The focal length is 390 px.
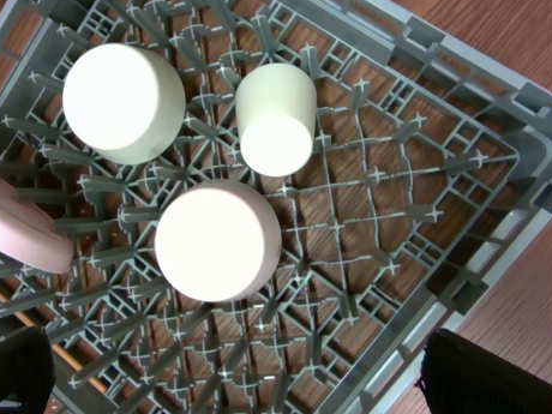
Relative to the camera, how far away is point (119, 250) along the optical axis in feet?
1.287

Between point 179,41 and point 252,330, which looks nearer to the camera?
point 179,41

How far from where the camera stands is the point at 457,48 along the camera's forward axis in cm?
30.3

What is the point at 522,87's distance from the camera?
0.974 feet

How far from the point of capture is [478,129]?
0.383 metres

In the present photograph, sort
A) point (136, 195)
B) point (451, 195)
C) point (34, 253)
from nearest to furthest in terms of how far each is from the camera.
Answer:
point (34, 253), point (451, 195), point (136, 195)

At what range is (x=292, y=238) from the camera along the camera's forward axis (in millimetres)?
404

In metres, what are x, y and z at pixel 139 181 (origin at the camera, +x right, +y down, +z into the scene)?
(-0.152, -0.028, 0.420)

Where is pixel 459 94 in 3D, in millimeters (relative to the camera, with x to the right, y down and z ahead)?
(164, -102, 367)

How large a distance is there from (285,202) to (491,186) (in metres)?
0.193

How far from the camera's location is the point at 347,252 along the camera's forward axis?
0.402 meters

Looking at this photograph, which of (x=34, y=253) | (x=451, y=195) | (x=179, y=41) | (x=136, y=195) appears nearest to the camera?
(x=34, y=253)

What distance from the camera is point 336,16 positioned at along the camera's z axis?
355mm

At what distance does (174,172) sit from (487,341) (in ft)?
1.147

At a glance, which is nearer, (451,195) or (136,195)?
(451,195)

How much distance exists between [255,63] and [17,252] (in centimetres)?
28.9

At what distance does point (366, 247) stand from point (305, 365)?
0.135 metres

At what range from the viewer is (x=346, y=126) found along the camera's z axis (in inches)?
15.88

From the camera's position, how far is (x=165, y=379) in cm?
41.8

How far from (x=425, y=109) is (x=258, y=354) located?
300mm

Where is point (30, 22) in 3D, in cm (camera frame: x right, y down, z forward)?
(-26.1, -19.7, 38.7)

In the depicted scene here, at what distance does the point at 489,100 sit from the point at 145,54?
0.299 m

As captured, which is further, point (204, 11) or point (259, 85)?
point (204, 11)
